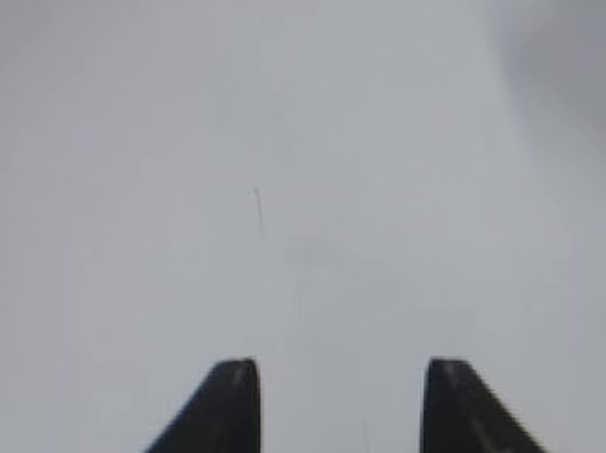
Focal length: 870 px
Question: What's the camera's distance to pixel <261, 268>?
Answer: The depth is 45.6 cm.

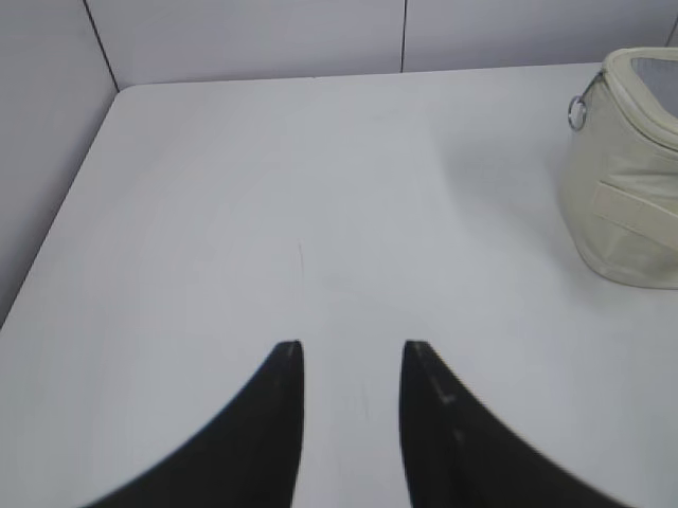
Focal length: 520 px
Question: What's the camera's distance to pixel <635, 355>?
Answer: The depth is 40.5 cm.

